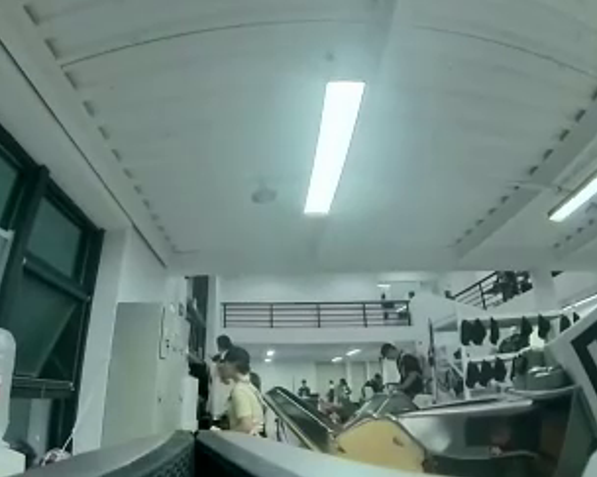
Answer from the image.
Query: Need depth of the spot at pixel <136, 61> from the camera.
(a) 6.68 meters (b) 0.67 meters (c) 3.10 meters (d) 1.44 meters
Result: d
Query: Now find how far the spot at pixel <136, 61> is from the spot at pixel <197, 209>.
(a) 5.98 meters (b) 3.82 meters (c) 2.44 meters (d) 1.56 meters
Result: d
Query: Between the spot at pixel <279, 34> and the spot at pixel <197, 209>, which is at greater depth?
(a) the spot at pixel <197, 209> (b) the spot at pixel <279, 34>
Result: a
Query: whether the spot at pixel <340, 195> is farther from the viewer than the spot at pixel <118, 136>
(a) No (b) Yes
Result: b
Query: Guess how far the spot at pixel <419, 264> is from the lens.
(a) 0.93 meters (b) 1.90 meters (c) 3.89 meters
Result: c
